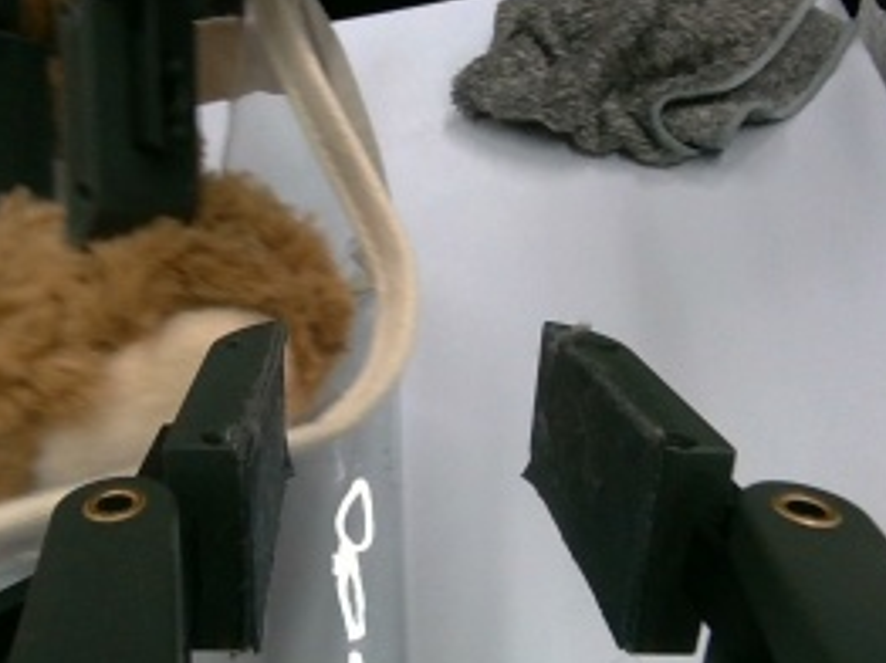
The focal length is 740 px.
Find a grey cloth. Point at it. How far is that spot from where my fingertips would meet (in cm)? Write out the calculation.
Where the fingertips would meet: at (411, 380), depth ~ 11.4 cm
Grey cloth: at (654, 52), depth ~ 34.8 cm
Forward = object depth - fingertip depth = 34.8 - 11.4 = 23.4 cm
Right of the fingertips ~ 13.6 cm
Down from the fingertips ~ -14.1 cm
Distance = sqrt(forward**2 + right**2 + down**2) = sqrt(23.4**2 + 13.6**2 + (-14.1)**2) = 30.5 cm
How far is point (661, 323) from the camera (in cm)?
29.6
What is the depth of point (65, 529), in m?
0.063
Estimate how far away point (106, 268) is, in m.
0.121
